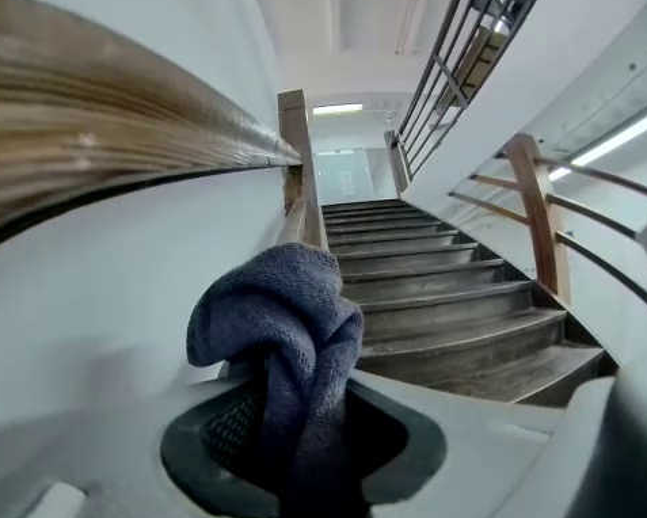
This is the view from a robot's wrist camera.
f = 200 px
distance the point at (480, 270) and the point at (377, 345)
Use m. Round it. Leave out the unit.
0.9

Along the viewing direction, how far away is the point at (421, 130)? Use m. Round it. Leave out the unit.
2.3

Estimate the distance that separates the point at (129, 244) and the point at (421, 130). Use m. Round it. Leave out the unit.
3.0

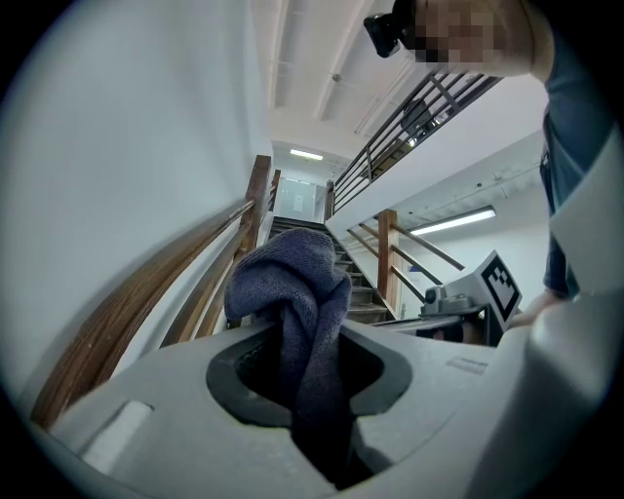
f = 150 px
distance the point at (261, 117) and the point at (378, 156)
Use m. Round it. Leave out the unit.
1.8

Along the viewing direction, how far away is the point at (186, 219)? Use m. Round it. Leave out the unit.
0.4

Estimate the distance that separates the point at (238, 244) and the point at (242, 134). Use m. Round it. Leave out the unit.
0.7

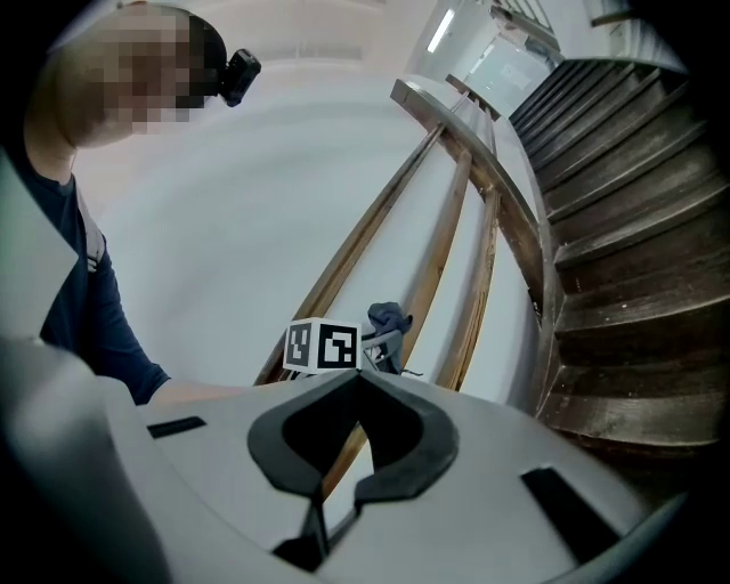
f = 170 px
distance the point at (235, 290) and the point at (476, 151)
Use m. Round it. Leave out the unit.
1.1

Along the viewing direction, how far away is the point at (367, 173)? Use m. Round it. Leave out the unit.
0.5

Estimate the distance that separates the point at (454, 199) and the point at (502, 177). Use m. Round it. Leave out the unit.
0.4

